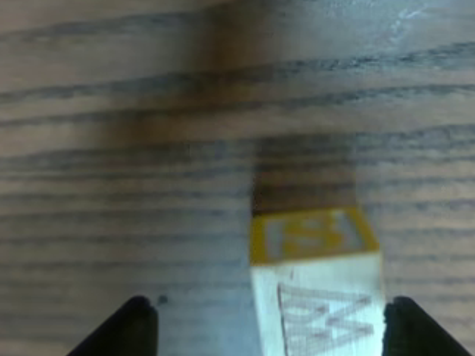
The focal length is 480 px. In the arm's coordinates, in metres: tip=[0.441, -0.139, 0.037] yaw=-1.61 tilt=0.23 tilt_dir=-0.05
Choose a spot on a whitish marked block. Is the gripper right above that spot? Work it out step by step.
Whitish marked block: at (312, 247)
Spot straight below the gripper: (259, 320)
Gap right in the image ≈ 0.010 m
Gap up in the image ≈ 0.013 m
Image right, in the arm's axes = (cos(yaw), sin(yaw)) = (cos(-1.61), sin(-1.61)) = (-0.039, -0.999)
Image up, in the arm's axes = (-sin(yaw), cos(yaw)) = (0.999, -0.039)
Move = gap right × image right + gap up × image up = 0.010 × (-0.039, -0.999) + 0.013 × (0.999, -0.039) = (0.013, -0.010) m
New position = tip + move = (0.441, -0.139) + (0.013, -0.010) = (0.454, -0.149) m
Length of the move = √(0.013² + (-0.010)²) = 0.016 m
Lined up (within 0.02 m)? 0.016 < 0.02, so yes
